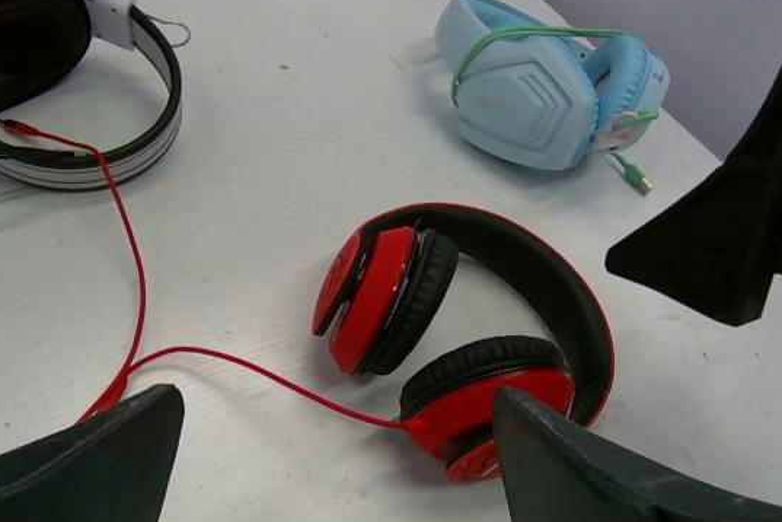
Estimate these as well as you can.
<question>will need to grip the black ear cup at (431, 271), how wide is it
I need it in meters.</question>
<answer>Around 0.019m</answer>
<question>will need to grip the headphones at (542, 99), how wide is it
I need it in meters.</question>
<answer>Around 0.110m</answer>
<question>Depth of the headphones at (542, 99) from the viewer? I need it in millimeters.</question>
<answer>Around 424mm</answer>
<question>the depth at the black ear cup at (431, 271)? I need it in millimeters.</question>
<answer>Around 283mm</answer>
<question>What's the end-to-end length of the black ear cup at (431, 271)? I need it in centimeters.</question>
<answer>Around 7.8cm</answer>
